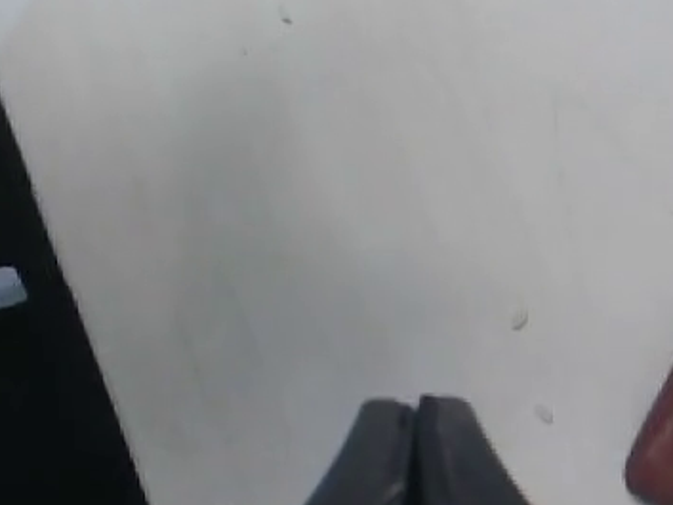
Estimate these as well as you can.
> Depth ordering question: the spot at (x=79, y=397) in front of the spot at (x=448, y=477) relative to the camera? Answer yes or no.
No
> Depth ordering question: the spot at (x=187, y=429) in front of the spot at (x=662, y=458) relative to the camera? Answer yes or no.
No
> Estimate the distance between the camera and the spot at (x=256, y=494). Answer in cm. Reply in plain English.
The spot at (x=256, y=494) is at a depth of 25.2 cm.
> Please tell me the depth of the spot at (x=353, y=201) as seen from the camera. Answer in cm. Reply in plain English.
The picture puts the spot at (x=353, y=201) at a depth of 23.6 cm.
